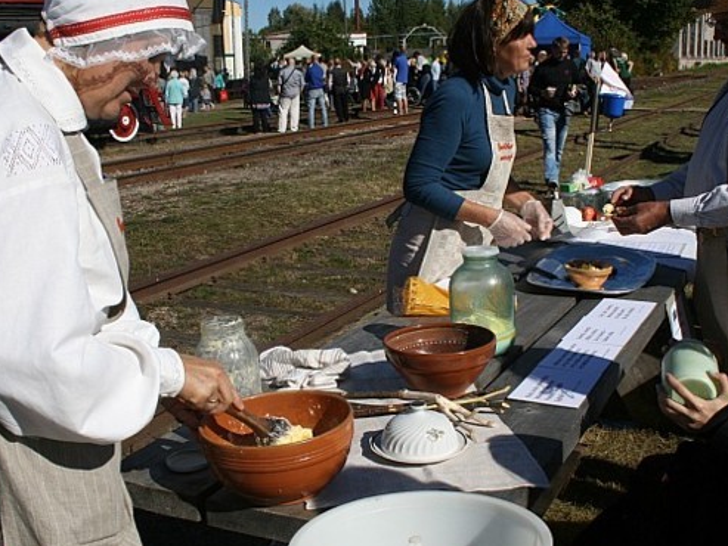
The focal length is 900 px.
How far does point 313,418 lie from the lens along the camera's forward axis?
87.2 inches

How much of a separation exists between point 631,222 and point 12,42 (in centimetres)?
267

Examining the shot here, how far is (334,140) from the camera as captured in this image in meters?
19.1

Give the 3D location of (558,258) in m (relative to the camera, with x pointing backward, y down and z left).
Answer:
(-4.17, -0.07, -0.91)

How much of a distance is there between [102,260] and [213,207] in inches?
369

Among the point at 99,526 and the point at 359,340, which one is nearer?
the point at 99,526

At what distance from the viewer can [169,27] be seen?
1.85 metres

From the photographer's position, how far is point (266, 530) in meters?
2.01

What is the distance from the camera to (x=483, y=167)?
11.9 feet

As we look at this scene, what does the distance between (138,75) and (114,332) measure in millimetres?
562

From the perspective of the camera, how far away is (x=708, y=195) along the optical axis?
347 cm

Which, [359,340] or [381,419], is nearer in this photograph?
[381,419]

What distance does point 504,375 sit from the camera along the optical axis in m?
2.78

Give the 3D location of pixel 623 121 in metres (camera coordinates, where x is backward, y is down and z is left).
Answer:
(-22.19, -3.76, -6.46)

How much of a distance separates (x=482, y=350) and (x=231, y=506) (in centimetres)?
83

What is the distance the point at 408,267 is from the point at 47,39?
2.07m

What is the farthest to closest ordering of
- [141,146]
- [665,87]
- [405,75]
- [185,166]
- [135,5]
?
[665,87]
[405,75]
[141,146]
[185,166]
[135,5]

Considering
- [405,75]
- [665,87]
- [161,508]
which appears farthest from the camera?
[665,87]

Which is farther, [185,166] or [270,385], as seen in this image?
[185,166]

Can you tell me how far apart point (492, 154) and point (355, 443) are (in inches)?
66.3

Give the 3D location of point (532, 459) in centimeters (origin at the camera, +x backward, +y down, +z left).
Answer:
(-216, 45, -41)

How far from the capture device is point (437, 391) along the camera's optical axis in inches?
99.5

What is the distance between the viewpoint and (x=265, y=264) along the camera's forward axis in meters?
8.06
